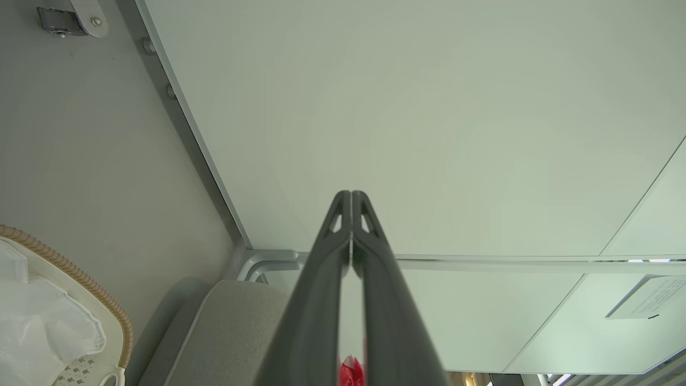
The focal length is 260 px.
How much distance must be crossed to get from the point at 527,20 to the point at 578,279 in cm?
80.5

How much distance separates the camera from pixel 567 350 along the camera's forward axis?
108.3cm

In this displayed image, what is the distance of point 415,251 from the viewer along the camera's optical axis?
830 millimetres

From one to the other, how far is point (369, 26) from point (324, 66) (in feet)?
0.368

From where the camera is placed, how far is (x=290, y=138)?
24.86 inches

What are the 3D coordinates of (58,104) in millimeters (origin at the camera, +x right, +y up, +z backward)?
(-473, 127, -399)

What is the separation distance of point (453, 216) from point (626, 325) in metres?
0.919

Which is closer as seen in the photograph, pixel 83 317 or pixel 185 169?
pixel 83 317

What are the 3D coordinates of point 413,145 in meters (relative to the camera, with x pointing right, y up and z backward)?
(0.159, 0.086, -0.607)

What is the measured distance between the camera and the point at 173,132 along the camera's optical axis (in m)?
0.660

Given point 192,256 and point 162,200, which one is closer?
point 162,200

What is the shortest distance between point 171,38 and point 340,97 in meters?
0.362

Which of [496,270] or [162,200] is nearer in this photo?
[162,200]

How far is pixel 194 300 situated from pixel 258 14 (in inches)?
25.41

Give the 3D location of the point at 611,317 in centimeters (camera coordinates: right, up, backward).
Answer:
(97.3, -49.8, -89.6)

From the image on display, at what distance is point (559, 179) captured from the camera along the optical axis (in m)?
0.596

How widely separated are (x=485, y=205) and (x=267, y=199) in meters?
0.601

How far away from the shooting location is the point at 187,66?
0.543 m

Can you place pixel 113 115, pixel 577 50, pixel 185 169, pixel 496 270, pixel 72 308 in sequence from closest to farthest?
pixel 72 308, pixel 577 50, pixel 113 115, pixel 185 169, pixel 496 270

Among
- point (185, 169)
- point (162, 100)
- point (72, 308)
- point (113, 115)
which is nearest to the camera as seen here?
point (72, 308)

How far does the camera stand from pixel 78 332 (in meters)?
0.339

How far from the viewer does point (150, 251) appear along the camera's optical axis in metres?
0.583

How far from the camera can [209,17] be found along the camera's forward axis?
482 millimetres
